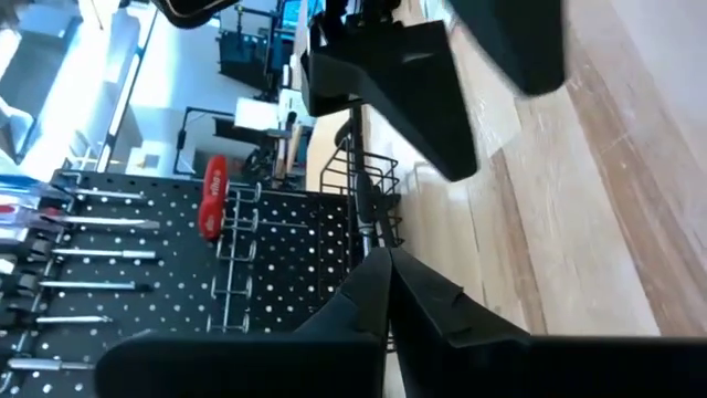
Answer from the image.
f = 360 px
Query: From the camera's point of view, which is nearer: the spot at (x=64, y=83) or the spot at (x=96, y=191)? Answer in a sentence.
Result: The spot at (x=64, y=83) and the spot at (x=96, y=191) differ in depth, and the closer of them is the spot at (x=96, y=191).
Query: Next, the distance between the spot at (x=143, y=45) and the spot at (x=393, y=134). Answer in a sentence.
Result: The spot at (x=143, y=45) and the spot at (x=393, y=134) are 3921 millimetres apart.
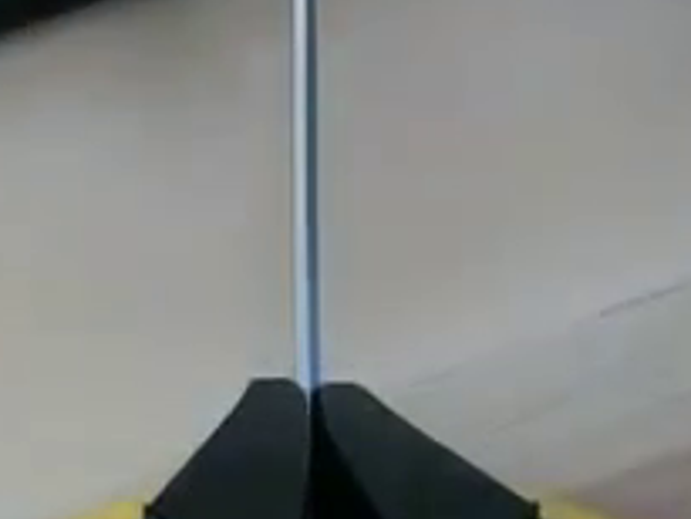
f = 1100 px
Query: Next, the distance between the spot at (x=28, y=358) and the spot at (x=82, y=507). Answer in a sentence.
Result: The spot at (x=28, y=358) and the spot at (x=82, y=507) are 27 millimetres apart.
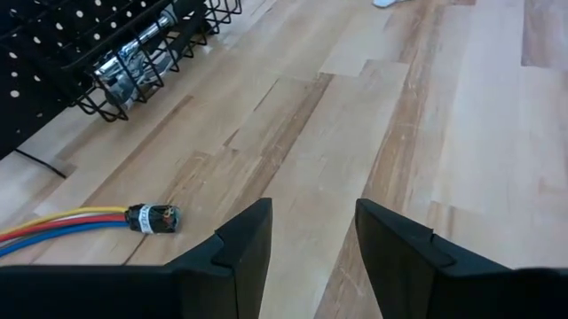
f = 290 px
Query: Next, the distance between the spot at (x=391, y=183) and the spot at (x=343, y=208). Answer in a sentence.
Result: The spot at (x=391, y=183) and the spot at (x=343, y=208) are 40 millimetres apart.
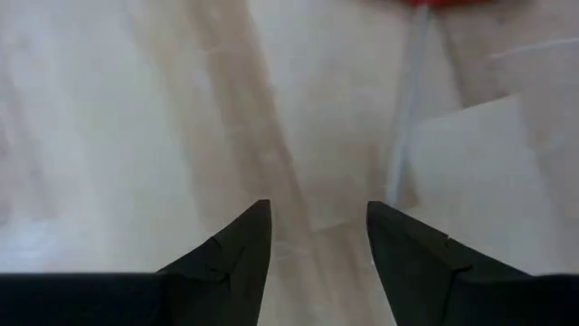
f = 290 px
Query: Next, the distance between the spot at (x=517, y=108) and the spot at (x=560, y=30). Answer in a sentence.
Result: The spot at (x=517, y=108) and the spot at (x=560, y=30) are 31 millimetres apart.
